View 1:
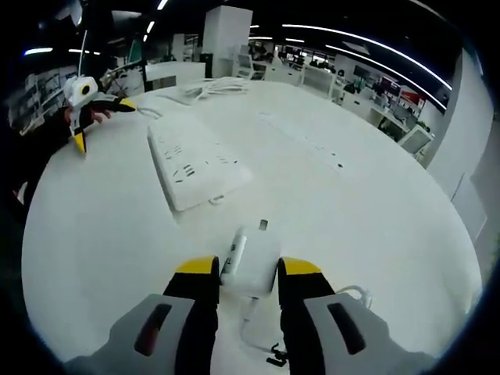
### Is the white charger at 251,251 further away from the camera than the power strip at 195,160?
no

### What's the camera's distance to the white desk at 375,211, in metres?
Approximately 0.200 meters.

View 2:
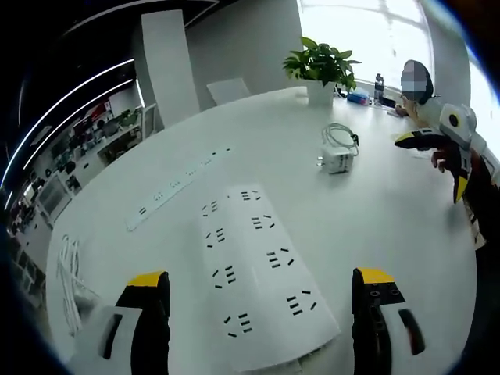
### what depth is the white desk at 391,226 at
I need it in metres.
Close to 0.166 meters.

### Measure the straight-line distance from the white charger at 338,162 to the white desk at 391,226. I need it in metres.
Somewhere around 0.135 meters.

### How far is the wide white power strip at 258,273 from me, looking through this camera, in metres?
It's about 0.128 meters away.

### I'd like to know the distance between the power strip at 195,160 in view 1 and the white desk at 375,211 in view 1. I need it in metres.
About 0.266 meters, straight-line.

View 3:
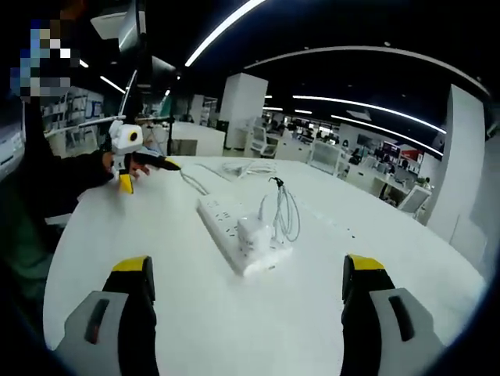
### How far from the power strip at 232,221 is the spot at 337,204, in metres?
Somewhere around 0.407 meters.

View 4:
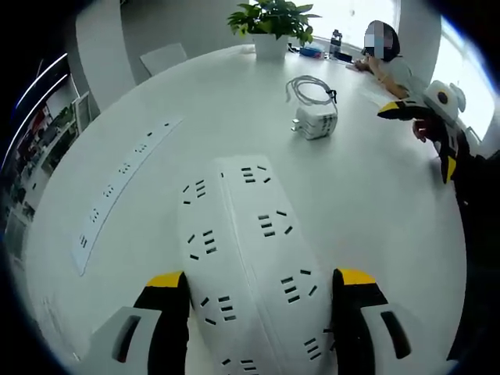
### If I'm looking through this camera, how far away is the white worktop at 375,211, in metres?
That's 0.144 meters.

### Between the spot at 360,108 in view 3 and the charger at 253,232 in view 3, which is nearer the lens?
I'd say the charger at 253,232 in view 3.

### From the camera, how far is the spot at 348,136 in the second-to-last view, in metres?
I'd estimate 4.563 meters.

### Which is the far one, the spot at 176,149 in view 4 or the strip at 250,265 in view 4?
The spot at 176,149 in view 4 is farther.

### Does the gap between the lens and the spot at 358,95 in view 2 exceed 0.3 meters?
yes

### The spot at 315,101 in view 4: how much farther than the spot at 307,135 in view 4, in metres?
Roughly 0.069 meters.

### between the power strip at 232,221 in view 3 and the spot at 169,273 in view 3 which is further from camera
The farther one is the power strip at 232,221 in view 3.

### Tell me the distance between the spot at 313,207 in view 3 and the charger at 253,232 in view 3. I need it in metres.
They're about 0.326 meters apart.

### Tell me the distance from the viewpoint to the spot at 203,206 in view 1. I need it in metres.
Its depth is about 0.175 meters.

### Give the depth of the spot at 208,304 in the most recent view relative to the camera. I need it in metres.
0.079 meters from the camera.

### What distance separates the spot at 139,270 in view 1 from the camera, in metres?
Looks like 0.113 meters.

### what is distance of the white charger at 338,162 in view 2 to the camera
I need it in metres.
The white charger at 338,162 in view 2 sits about 0.247 meters away.

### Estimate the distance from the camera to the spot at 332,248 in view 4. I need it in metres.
Approximately 0.127 meters.

